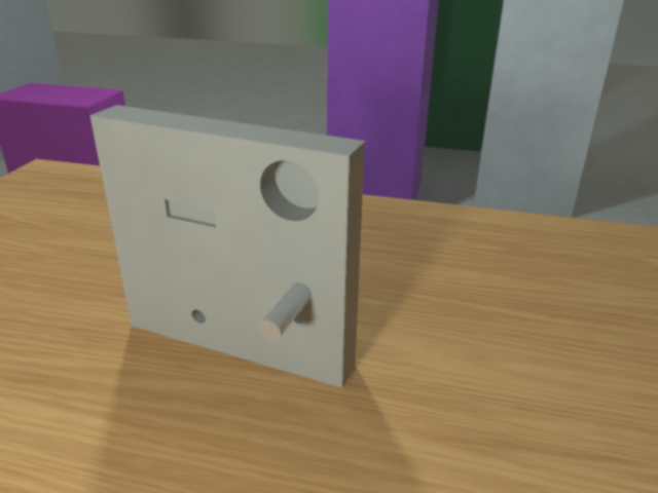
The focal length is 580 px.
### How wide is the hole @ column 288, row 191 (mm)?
40

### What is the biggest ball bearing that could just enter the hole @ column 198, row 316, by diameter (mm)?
12

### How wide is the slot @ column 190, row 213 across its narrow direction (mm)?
14

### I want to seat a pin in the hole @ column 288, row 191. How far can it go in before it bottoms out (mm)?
21

